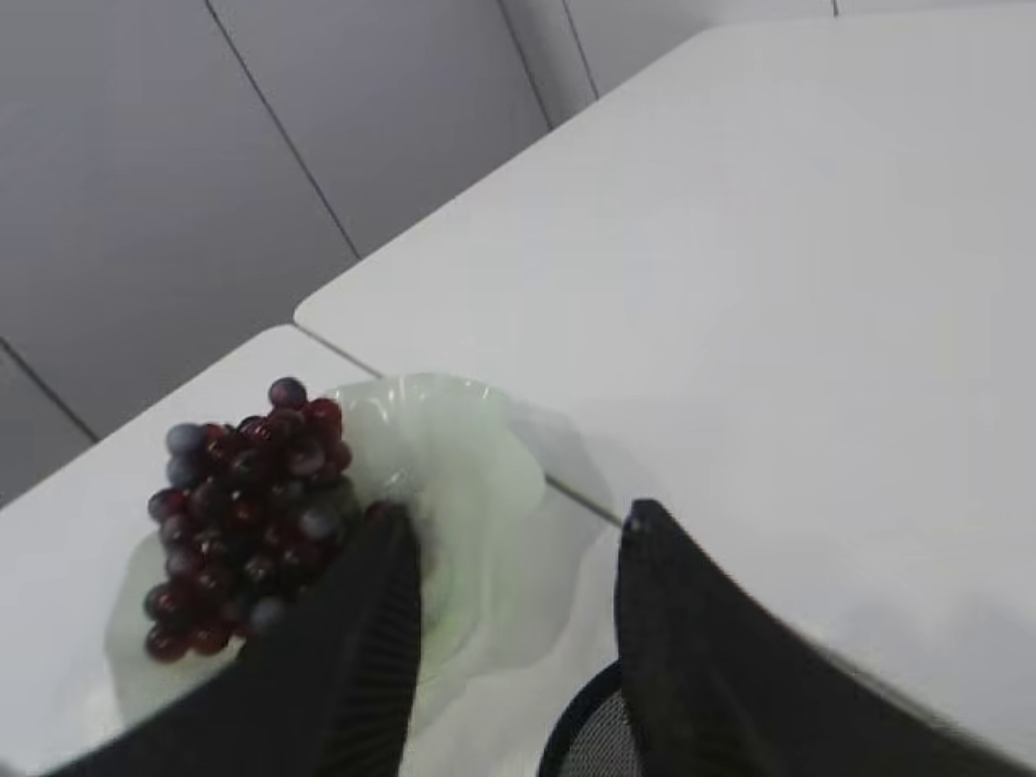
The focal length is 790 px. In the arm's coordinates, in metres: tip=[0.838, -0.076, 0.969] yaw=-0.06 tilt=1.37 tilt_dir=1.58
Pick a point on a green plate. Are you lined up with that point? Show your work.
Green plate: at (470, 486)
Spot straight below the gripper: below the image
Gap right in the image: about -0.081 m
Gap up in the image: about 0.210 m
Image right, in the arm's axes = (cos(yaw), sin(yaw)) = (cos(-0.06), sin(-0.06)) = (0.998, -0.060)
Image up, in the arm's axes = (-sin(yaw), cos(yaw)) = (0.060, 0.998)
Move = gap right * image right + gap up * image up = -0.081 * (0.998, -0.060) + 0.210 * (0.060, 0.998) = (-0.068, 0.214) m
New position = tip + move = (0.838, -0.076) + (-0.068, 0.214) = (0.770, 0.138) m
Length of the move = sqrt((-0.068)^2 + 0.214^2) = 0.225 m
Lined up (within 0.02 m)? 0.225 >= 0.02, so no
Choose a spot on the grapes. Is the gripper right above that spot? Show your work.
Grapes: at (243, 520)
Spot straight below the gripper: below the image
Gap right in the image: about -0.169 m
Gap up in the image: about 0.168 m
Image right, in the arm's axes = (cos(yaw), sin(yaw)) = (cos(-0.06), sin(-0.06)) = (0.998, -0.060)
Image up, in the arm's axes = (-sin(yaw), cos(yaw)) = (0.060, 0.998)
Move = gap right * image right + gap up * image up = -0.169 * (0.998, -0.060) + 0.168 * (0.060, 0.998) = (-0.159, 0.178) m
New position = tip + move = (0.838, -0.076) + (-0.159, 0.178) = (0.679, 0.102) m
Length of the move = sqrt((-0.159)^2 + 0.178^2) = 0.239 m
Lined up (within 0.02 m)? 0.239 >= 0.02, so no
